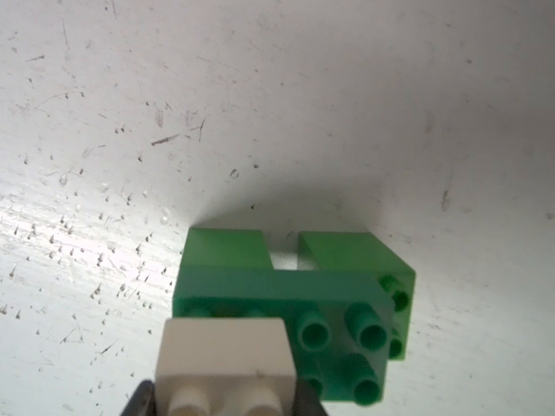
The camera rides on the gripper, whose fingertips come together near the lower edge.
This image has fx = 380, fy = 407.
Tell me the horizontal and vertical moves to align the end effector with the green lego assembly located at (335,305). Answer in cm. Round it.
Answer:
right: 3 cm, up: 1 cm
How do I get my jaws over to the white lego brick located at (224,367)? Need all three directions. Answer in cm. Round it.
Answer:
left: 0 cm, up: 2 cm, back: 1 cm
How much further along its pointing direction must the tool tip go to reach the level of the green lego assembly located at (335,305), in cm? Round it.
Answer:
approximately 2 cm
